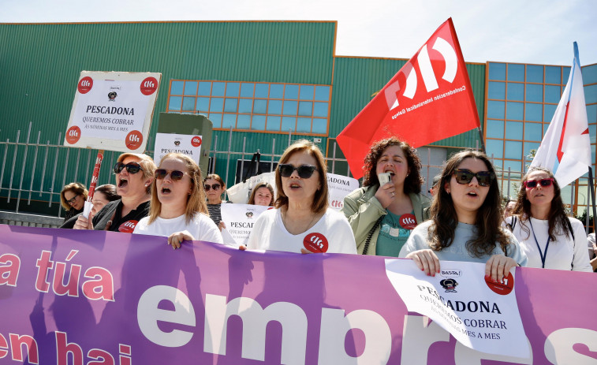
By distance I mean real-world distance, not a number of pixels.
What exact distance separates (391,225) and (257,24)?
1748 cm

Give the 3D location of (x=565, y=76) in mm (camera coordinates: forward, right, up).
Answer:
(17500, 11842, 4681)

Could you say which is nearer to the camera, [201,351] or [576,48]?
[201,351]

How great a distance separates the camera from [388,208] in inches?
111

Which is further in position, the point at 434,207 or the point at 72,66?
the point at 72,66

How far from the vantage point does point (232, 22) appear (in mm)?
18406

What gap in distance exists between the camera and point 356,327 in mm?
1951

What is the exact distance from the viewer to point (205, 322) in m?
2.10

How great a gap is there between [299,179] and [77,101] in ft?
9.47

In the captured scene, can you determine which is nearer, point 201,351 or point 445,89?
point 201,351

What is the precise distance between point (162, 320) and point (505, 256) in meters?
1.79

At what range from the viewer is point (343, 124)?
17453 mm

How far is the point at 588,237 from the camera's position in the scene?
5895 mm

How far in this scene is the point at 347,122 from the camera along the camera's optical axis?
17.5 m

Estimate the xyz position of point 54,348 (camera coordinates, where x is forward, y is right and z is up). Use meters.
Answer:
(2.22, -1.37, -0.93)

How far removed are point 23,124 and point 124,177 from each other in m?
19.6

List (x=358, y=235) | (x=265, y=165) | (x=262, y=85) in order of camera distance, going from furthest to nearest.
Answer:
1. (x=262, y=85)
2. (x=265, y=165)
3. (x=358, y=235)

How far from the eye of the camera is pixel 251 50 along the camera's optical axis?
713 inches

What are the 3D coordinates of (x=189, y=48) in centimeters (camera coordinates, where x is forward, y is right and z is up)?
(1853, -510, 629)

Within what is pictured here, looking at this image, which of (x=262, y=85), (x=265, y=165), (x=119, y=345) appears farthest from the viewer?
(x=262, y=85)

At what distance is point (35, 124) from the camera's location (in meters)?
18.3

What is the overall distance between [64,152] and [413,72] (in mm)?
15657

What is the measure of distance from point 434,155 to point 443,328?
16.5 meters
